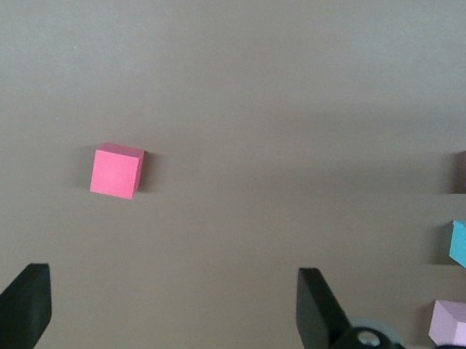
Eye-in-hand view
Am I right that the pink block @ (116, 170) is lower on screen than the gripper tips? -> no
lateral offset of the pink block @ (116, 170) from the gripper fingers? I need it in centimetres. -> left 10.5
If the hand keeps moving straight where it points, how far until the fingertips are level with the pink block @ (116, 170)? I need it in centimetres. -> 40.6
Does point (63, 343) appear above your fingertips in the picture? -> no
